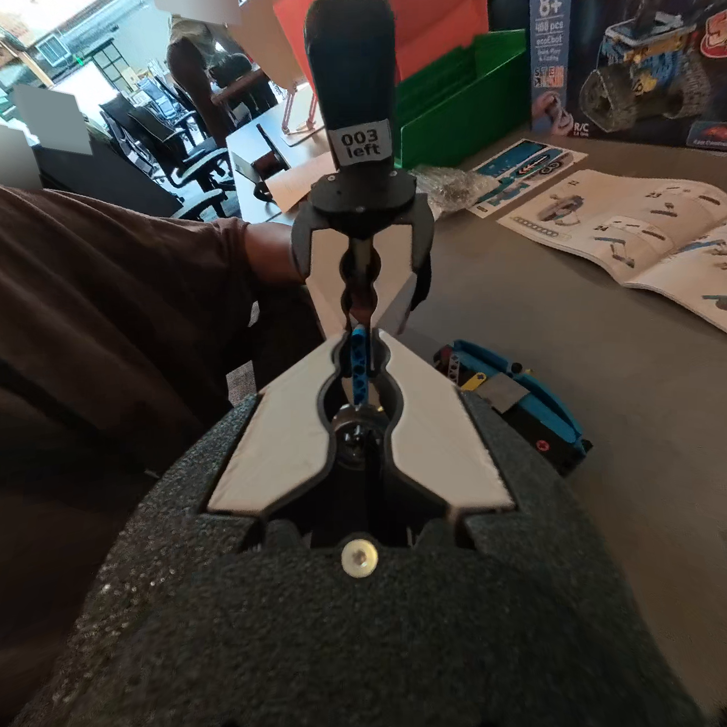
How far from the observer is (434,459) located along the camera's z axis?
73 mm

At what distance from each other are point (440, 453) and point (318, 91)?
20.5cm

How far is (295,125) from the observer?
106.8 centimetres

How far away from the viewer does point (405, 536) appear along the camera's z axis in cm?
21.3

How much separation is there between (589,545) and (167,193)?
69.34 inches

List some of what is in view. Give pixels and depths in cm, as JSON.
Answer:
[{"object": "toy box", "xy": [629, 67], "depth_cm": 35.7}, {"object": "open instruction booklet", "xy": [629, 232], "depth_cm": 30.9}, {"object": "green bin", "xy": [460, 98], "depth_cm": 46.3}]

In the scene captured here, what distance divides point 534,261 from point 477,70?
549 mm

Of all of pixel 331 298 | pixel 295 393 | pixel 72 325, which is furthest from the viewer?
pixel 72 325

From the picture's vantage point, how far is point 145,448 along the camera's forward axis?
0.976 ft

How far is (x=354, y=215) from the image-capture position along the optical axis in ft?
0.660

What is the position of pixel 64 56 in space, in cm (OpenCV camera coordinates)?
(-368.4, -378.2, 376.4)

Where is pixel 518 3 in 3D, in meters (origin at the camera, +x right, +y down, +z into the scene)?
(0.360, -0.835, 0.708)

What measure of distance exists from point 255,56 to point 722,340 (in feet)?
4.561

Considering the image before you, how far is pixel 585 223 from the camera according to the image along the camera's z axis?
1.133ft

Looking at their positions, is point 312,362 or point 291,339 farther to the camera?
point 291,339

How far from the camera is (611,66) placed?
36.9cm

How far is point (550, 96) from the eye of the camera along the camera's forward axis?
44.8 centimetres

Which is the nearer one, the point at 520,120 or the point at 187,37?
the point at 520,120
